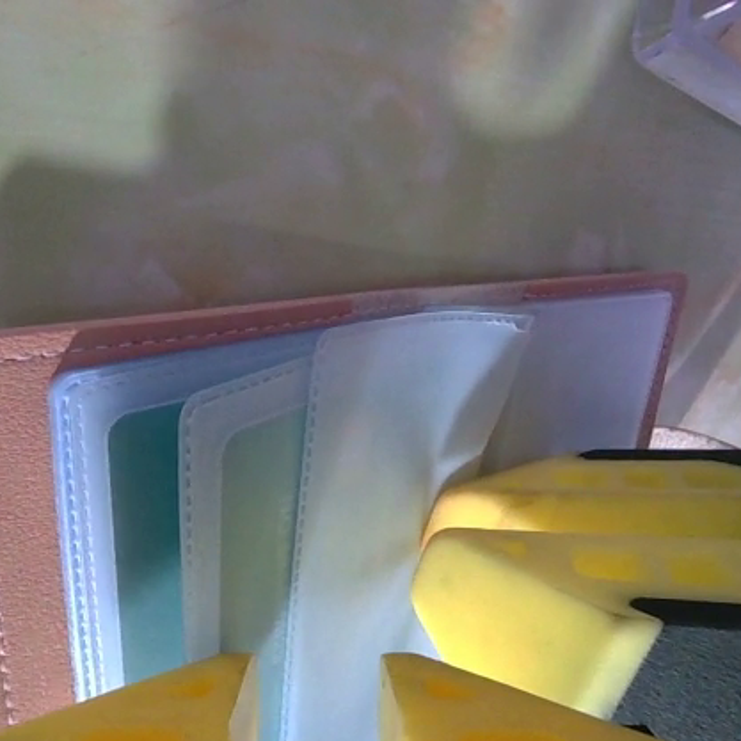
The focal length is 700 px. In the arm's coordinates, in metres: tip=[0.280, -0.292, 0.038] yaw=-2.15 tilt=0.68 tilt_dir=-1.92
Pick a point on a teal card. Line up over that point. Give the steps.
Teal card: pixel (151, 535)
Where the gripper would land: (252, 590)
Gap right in the image ≈ -0.015 m
Gap up in the image ≈ 0.014 m
Image right, in the arm's axes = (cos(yaw), sin(yaw)) = (cos(-2.15), sin(-2.15)) = (-0.547, -0.837)
Image up, in the arm's axes = (-sin(yaw), cos(yaw)) = (0.837, -0.547)
Move = gap right × image right + gap up × image up = -0.015 × (-0.547, -0.837) + 0.014 × (0.837, -0.547) = (0.020, 0.005) m
New position = tip + move = (0.280, -0.292) + (0.020, 0.005) = (0.300, -0.287) m
Distance to move = √(0.020² + 0.005²) = 0.021 m
Lined up already (within 0.02 m)? 0.021 ≥ 0.02, so no
